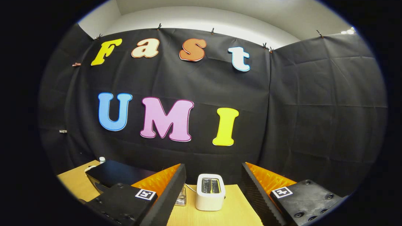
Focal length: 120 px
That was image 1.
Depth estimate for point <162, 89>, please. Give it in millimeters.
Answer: The camera is separated from point <162, 89> by 817 mm.
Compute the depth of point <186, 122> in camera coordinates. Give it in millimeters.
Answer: The z-distance from the camera to point <186, 122> is 839 mm.
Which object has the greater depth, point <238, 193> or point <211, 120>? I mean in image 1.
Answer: Given point <238, 193> and point <211, 120>, the farther one from the lens is point <211, 120>.
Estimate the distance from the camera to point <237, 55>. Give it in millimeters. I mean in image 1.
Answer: Measured from the camera, point <237, 55> is 889 mm away.
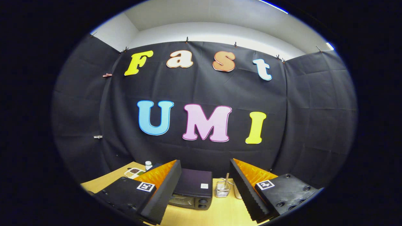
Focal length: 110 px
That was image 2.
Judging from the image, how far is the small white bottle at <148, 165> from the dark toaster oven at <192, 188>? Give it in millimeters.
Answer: Straight-line distance, the small white bottle at <148, 165> to the dark toaster oven at <192, 188>: 355 mm.
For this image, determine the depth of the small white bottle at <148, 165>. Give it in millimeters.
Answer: Along the camera's viewing axis, the small white bottle at <148, 165> is 519 mm out.
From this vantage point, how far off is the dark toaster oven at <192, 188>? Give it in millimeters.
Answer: The picture puts the dark toaster oven at <192, 188> at a depth of 316 mm.
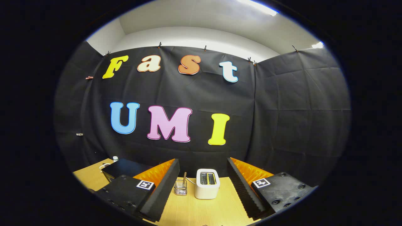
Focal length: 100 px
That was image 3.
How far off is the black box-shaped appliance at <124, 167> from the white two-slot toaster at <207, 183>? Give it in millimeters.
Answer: The segment joining the white two-slot toaster at <207, 183> and the black box-shaped appliance at <124, 167> has a length of 484 mm.
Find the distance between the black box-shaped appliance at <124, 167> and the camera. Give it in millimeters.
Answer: From the lens, the black box-shaped appliance at <124, 167> is about 388 mm away.
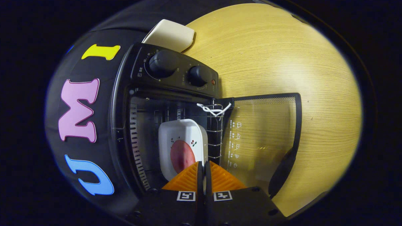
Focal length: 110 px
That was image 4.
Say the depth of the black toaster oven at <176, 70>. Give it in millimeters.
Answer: From the lens, the black toaster oven at <176, 70> is about 132 mm away.
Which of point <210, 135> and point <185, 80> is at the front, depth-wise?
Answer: Comparing point <210, 135> with point <185, 80>, the nearer to the camera is point <185, 80>.
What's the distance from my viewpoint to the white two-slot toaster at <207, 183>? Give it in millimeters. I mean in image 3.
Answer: Seen from the camera, the white two-slot toaster at <207, 183> lies at a depth of 425 mm.
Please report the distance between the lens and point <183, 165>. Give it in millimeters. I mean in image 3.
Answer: The camera sees point <183, 165> at a depth of 828 mm.
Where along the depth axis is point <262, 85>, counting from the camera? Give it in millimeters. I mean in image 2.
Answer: The picture puts point <262, 85> at a depth of 833 mm.
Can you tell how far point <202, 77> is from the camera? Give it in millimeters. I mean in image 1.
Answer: The camera depth at point <202, 77> is 863 mm.
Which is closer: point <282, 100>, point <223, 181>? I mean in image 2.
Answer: Between point <282, 100> and point <223, 181>, the lens is nearest to point <223, 181>.
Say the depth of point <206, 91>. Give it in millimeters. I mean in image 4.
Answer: From the lens, point <206, 91> is about 174 mm away.
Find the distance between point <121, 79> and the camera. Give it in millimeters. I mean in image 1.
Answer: The camera depth at point <121, 79> is 757 mm.
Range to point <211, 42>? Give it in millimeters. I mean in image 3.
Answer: The camera is separated from point <211, 42> by 901 mm.
